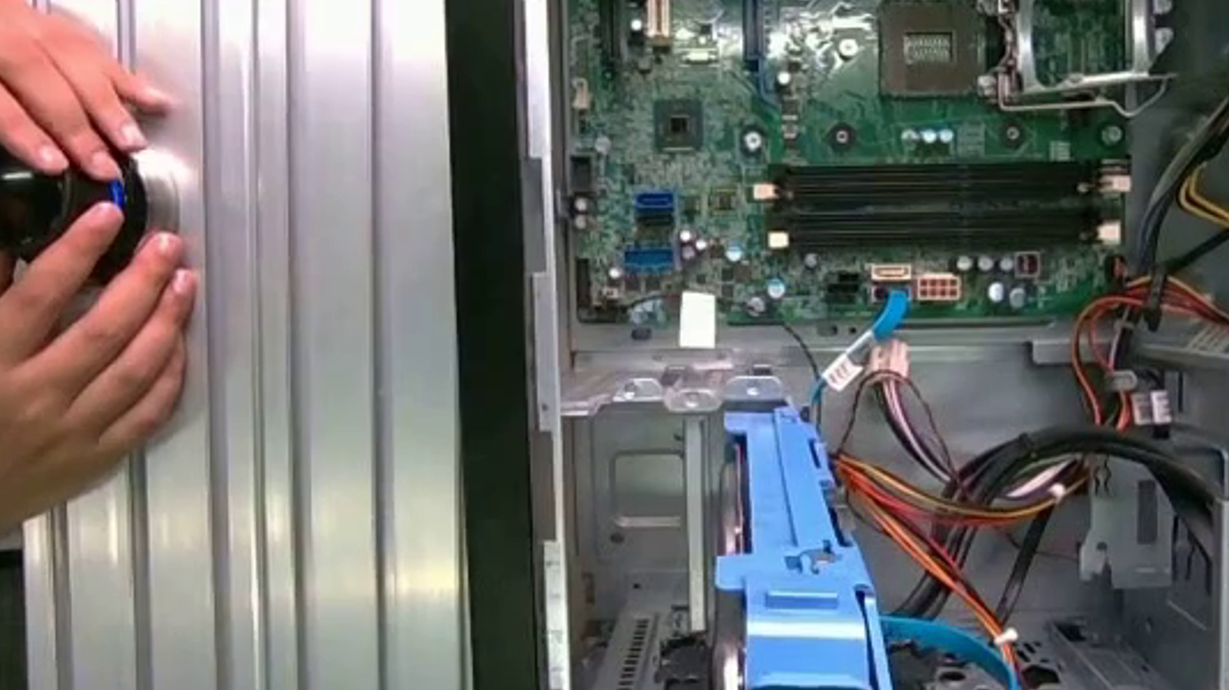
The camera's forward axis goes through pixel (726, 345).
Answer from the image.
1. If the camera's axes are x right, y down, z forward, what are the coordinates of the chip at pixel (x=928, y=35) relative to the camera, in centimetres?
[8.7, -13.4, 39.2]
